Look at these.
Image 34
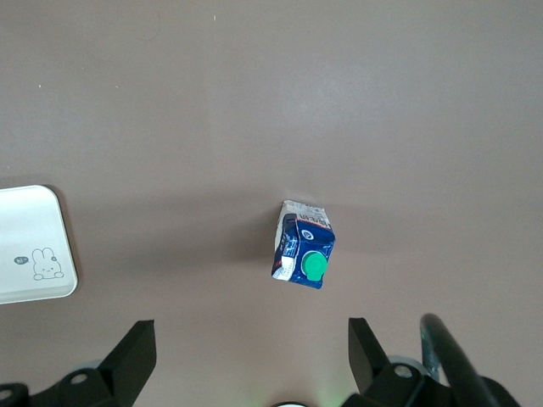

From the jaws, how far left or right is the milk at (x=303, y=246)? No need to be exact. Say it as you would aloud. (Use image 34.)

Right by five centimetres

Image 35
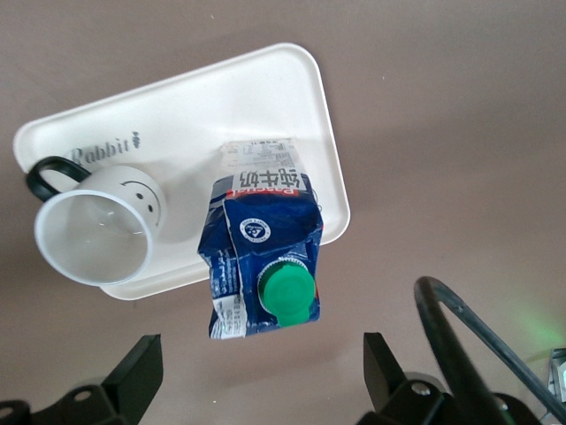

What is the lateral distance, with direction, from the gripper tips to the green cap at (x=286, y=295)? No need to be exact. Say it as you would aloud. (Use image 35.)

Right by one centimetre

